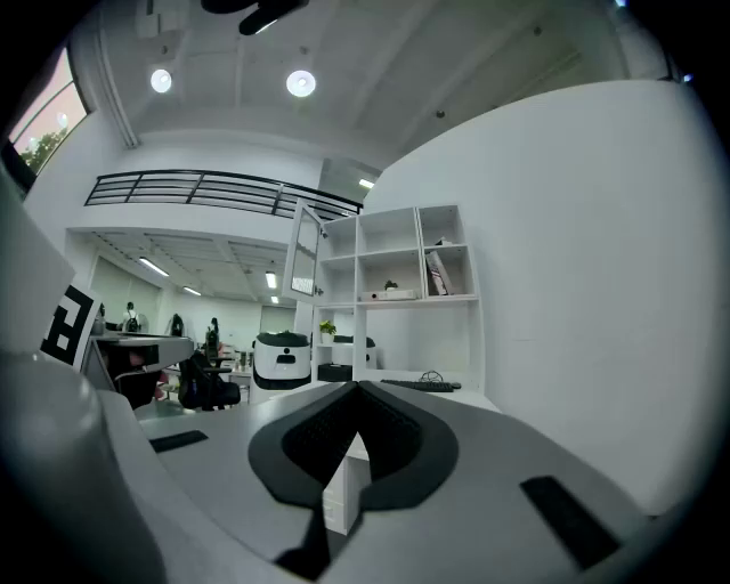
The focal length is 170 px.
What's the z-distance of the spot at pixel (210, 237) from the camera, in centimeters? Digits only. 212.0
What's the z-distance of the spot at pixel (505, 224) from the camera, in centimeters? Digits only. 86.5
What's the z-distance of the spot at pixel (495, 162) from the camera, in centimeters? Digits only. 88.1
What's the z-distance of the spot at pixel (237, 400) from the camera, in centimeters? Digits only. 123.8
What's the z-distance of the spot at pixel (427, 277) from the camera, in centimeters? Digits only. 95.5
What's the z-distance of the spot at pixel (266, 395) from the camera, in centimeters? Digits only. 125.8
